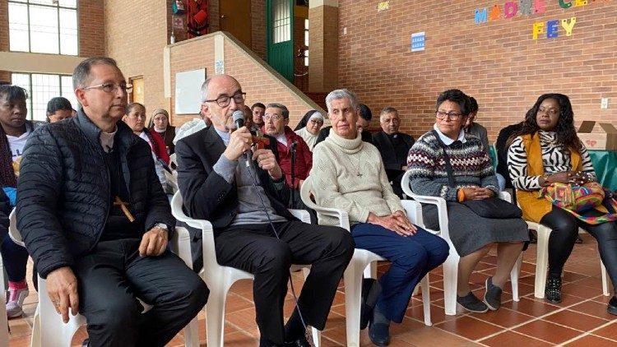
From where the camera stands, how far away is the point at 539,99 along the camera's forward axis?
11.7 ft

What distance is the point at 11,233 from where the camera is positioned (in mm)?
2047

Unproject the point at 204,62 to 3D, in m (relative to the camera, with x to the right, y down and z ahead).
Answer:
(-1.89, -2.01, 9.80)

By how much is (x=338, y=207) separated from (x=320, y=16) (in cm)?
682

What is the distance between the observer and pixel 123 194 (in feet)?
6.94

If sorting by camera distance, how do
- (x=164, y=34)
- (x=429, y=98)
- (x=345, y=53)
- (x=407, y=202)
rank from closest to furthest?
(x=407, y=202), (x=429, y=98), (x=345, y=53), (x=164, y=34)

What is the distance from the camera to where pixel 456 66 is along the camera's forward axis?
7.29m

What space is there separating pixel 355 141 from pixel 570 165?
1545mm

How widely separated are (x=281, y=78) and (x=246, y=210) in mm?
6048

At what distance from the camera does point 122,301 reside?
1.73m

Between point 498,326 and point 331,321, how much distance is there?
883 mm

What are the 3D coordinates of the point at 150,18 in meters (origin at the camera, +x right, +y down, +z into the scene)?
(-3.29, -3.24, 11.30)

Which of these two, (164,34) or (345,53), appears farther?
(164,34)

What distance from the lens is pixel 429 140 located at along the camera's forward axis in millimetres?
3145

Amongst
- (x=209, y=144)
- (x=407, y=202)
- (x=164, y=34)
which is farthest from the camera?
(x=164, y=34)

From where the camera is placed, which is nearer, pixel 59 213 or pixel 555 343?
pixel 59 213

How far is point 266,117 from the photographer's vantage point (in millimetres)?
4434

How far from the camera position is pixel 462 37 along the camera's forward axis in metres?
7.20

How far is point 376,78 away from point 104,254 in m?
6.95

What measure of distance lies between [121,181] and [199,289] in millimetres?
546

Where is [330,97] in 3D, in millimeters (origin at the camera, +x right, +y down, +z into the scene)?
(118, -412, 2922)

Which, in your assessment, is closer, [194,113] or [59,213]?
[59,213]

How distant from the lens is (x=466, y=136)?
10.6 ft
